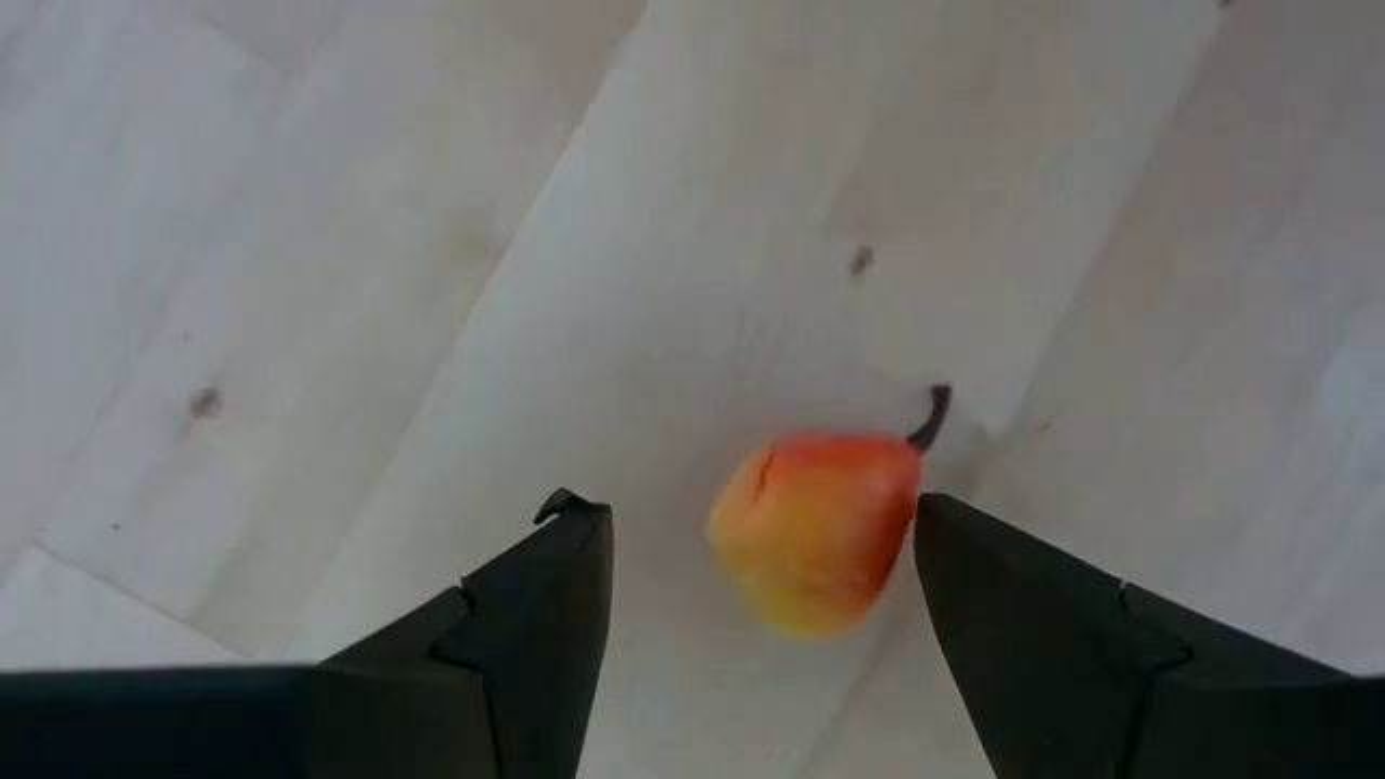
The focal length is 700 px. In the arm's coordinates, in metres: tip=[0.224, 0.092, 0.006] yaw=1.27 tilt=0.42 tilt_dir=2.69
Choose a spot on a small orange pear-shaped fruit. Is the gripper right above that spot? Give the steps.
Small orange pear-shaped fruit: at (816, 531)
Spot straight below the gripper: (762, 518)
Offset right in the image: about 0.007 m
Offset up in the image: about -0.002 m
Image right, in the arm's axes = (cos(yaw), sin(yaw)) = (cos(1.27), sin(1.27)) = (0.296, 0.955)
Image up, in the arm's axes = (-sin(yaw), cos(yaw)) = (-0.955, 0.296)
Move = offset right * image right + offset up * image up = 0.007 * (0.296, 0.955) + (-0.002) * (-0.955, 0.296) = (0.004, 0.006) m
Goal = tip + move = (0.224, 0.092) + (0.004, 0.006) = (0.228, 0.098) m
Distance to move = sqrt(0.004^2 + 0.006^2) = 0.007 m
Lined up (within 0.02 m)? 0.007 < 0.02, so yes
